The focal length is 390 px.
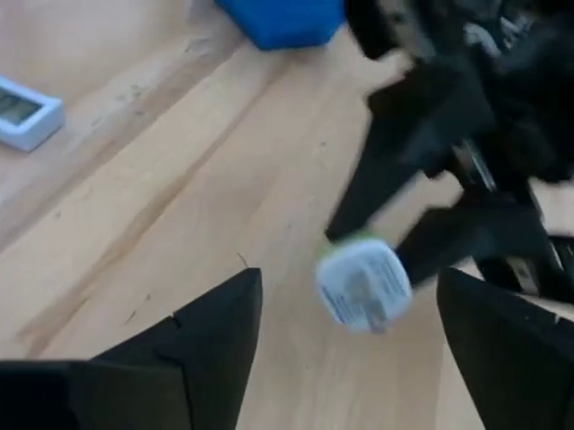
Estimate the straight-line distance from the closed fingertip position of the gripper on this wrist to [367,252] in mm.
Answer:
22

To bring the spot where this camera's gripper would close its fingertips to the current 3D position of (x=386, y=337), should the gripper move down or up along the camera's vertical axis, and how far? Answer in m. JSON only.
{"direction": "down", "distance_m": 0.052}

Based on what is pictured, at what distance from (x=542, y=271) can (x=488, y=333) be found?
126mm

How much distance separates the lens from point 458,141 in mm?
147

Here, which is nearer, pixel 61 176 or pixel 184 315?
pixel 184 315

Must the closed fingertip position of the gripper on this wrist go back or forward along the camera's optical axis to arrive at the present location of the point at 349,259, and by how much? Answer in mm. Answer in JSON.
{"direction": "forward", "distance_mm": 19}

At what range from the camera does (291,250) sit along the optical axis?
9.52 inches

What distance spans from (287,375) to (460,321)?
126 mm

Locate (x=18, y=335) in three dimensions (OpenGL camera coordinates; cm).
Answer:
(-11.7, -5.3, -17.6)

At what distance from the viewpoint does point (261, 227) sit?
0.246 meters

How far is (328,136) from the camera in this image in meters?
0.319

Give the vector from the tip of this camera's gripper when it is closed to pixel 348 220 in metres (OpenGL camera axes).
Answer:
(0.005, 0.017, -0.034)

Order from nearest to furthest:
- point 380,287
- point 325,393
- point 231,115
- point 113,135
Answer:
point 380,287
point 325,393
point 113,135
point 231,115

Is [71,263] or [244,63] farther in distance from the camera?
[244,63]

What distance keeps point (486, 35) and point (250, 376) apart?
0.188 meters

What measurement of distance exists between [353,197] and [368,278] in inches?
1.27

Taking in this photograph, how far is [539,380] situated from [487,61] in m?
0.132

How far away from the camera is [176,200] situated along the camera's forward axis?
24.2 centimetres

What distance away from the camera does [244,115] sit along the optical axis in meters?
0.307

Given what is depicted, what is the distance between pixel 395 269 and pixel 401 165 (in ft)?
0.133

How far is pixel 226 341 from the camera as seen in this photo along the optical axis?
0.254ft

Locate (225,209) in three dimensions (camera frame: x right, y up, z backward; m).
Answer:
(-0.038, 0.003, -0.247)

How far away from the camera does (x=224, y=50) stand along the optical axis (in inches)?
13.93

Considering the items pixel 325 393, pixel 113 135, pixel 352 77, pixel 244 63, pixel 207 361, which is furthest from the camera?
pixel 352 77

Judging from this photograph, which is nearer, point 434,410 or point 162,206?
point 434,410

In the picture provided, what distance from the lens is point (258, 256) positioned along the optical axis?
23.3 centimetres

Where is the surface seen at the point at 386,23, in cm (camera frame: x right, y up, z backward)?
(4.7, 9.0, -18.0)
